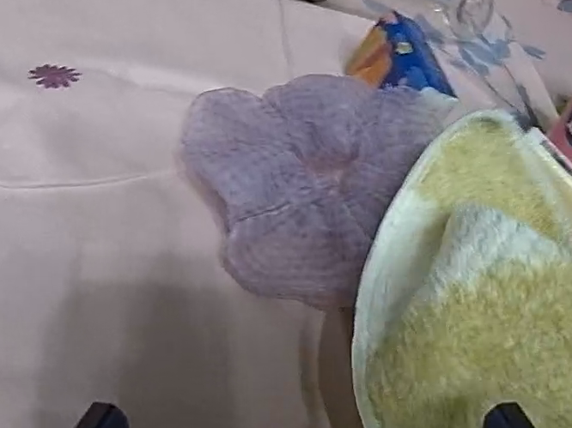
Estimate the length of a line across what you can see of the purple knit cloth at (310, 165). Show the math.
Actual size ≈ 9.6 cm
Edge pixels: (280, 299), (331, 74)
Size in pixels = sqrt((331 - 280)^2 + (299 - 74)^2) = 231 px
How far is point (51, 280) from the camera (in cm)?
16.7
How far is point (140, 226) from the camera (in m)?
0.193
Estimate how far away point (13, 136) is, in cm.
18.8
